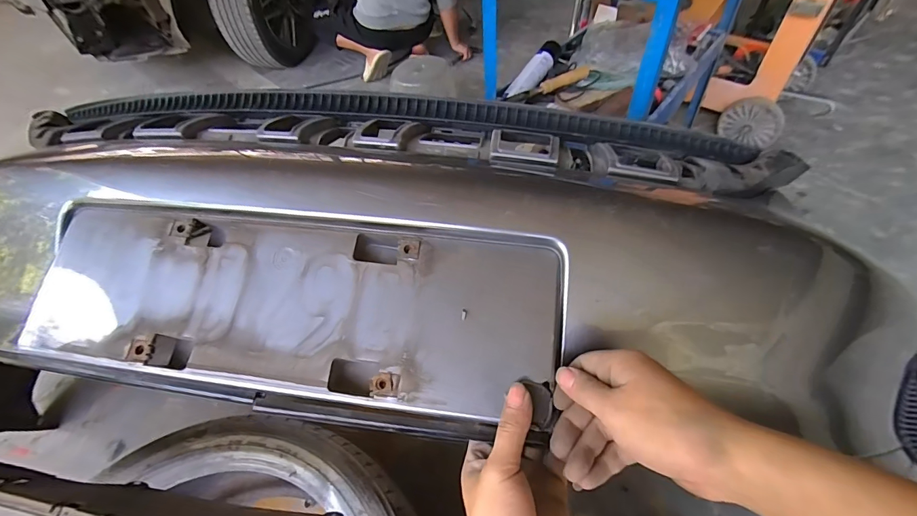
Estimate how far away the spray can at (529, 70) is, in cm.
98.2
